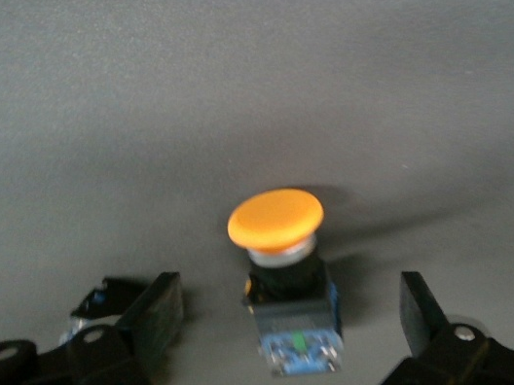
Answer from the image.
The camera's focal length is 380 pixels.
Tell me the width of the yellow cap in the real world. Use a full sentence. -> The breadth of the yellow cap is about 39 mm.
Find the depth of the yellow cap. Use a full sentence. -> Looking through the camera, the yellow cap is about 151 mm away.
